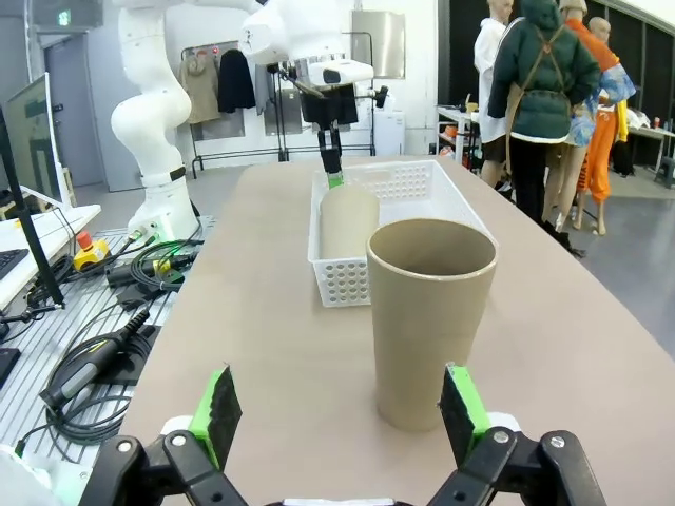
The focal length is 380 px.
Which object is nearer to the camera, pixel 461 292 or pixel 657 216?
pixel 461 292

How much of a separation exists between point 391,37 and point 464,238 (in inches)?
149.99

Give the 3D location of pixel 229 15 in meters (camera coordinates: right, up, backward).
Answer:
(-1.114, 2.527, -3.177)

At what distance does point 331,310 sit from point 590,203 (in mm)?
3321

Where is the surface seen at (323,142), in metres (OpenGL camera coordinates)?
(-0.025, 0.186, -0.560)

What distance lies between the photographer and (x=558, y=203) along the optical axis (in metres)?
2.12

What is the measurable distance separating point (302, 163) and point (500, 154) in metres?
1.59

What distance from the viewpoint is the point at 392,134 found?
3.61 meters

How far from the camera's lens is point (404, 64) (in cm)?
349.4

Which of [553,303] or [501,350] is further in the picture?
[553,303]

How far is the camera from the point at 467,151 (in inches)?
110.82

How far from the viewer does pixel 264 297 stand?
472mm

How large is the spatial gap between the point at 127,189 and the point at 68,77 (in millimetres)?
1608

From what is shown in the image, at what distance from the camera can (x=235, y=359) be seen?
37.8 cm

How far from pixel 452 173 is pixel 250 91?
328.3 centimetres

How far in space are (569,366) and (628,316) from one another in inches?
5.90

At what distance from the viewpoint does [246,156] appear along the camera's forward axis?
395.1cm

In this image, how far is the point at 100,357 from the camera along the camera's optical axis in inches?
20.06

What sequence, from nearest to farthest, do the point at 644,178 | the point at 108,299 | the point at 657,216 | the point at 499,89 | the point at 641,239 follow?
the point at 108,299 → the point at 499,89 → the point at 641,239 → the point at 657,216 → the point at 644,178

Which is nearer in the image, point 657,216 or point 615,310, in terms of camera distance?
point 615,310

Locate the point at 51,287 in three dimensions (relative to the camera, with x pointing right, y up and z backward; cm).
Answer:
(-52.3, -4.0, -55.5)

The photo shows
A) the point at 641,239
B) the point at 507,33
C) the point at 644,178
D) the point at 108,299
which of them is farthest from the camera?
the point at 644,178

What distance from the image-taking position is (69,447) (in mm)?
402
